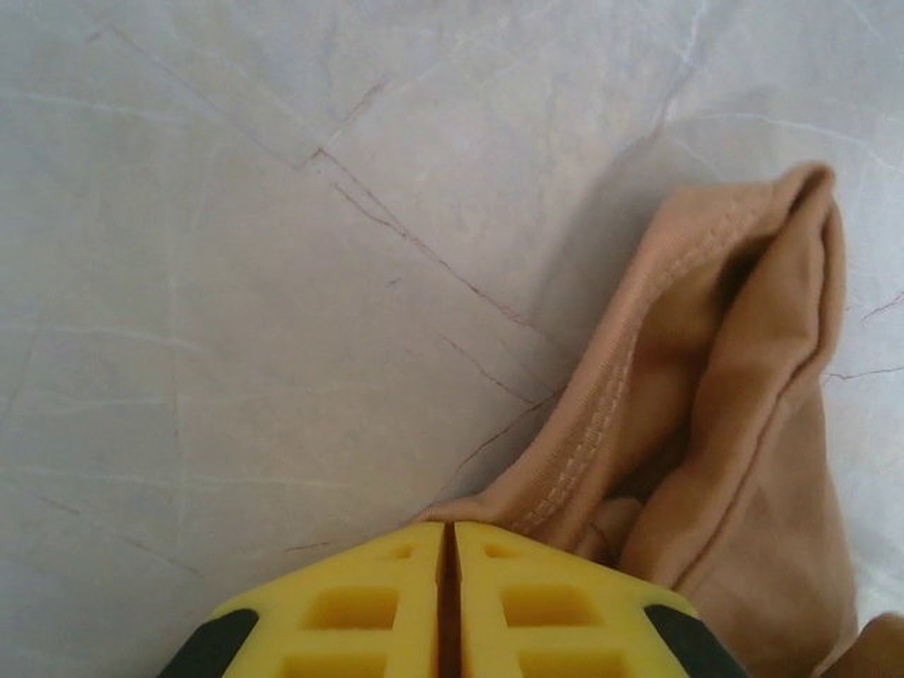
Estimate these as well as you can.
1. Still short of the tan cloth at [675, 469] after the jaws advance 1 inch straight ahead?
No
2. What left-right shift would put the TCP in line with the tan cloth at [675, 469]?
1.6 inches to the right.
